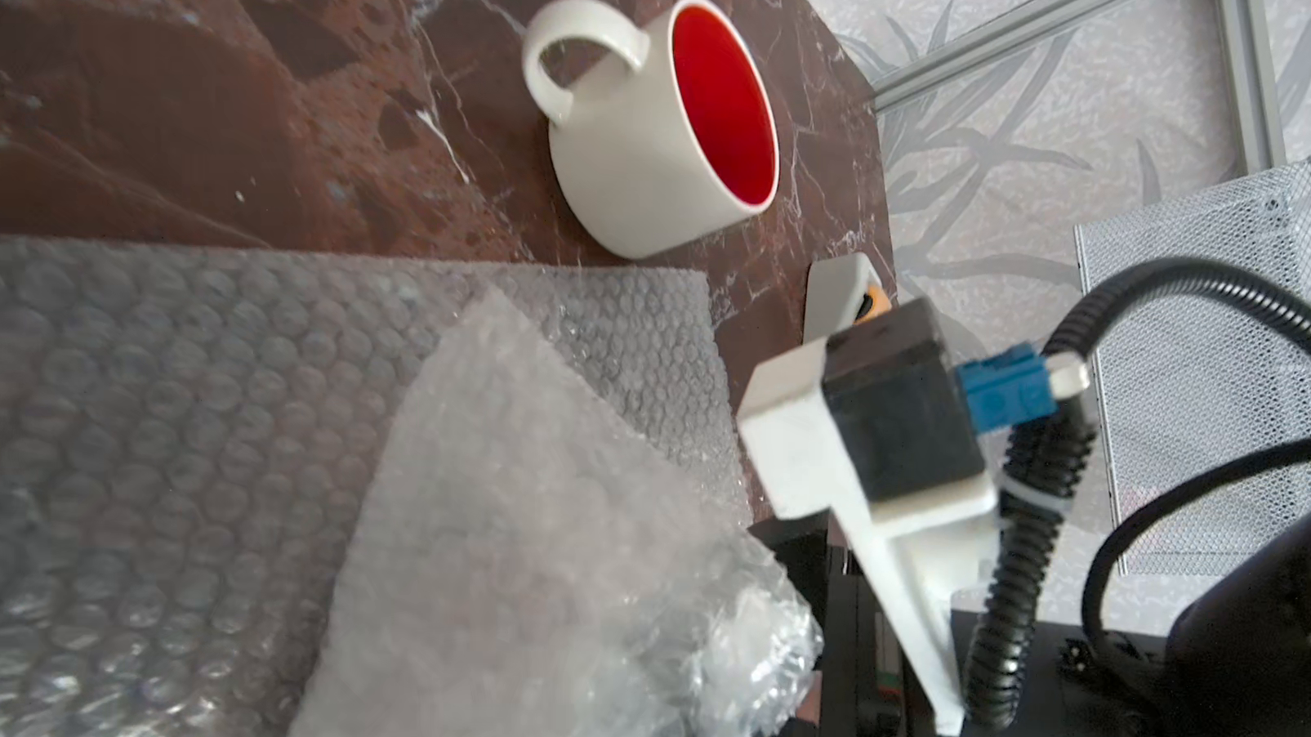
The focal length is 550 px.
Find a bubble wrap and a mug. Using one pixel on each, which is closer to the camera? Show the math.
Bubble wrap: pixel (178, 389), depth ≈ 14.7 cm
Mug: pixel (662, 123), depth ≈ 22.0 cm
Comparison: 14.7 < 22.0
Closer: bubble wrap
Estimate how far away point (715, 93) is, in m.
0.28
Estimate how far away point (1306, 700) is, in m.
0.10
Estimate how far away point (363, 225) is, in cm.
19.0
